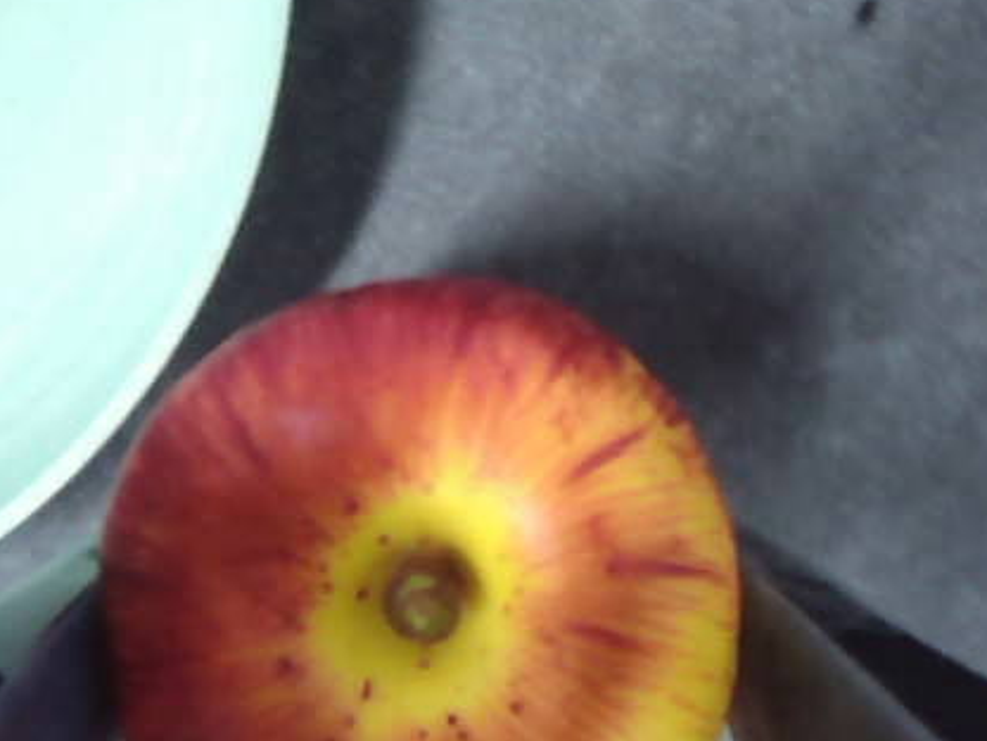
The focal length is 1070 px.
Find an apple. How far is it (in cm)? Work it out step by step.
Location: (418, 580)
Edge pixels: (103, 593), (736, 593)
Size in the image = 736 - 103 = 633 px
Real size ≈ 6.3 cm
Depth = focal length · real size / size in the image = 1070 · 6.3 / 633 = 10.6 cm
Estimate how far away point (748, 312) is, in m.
0.16
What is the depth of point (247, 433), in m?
0.10
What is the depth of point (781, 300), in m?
0.16
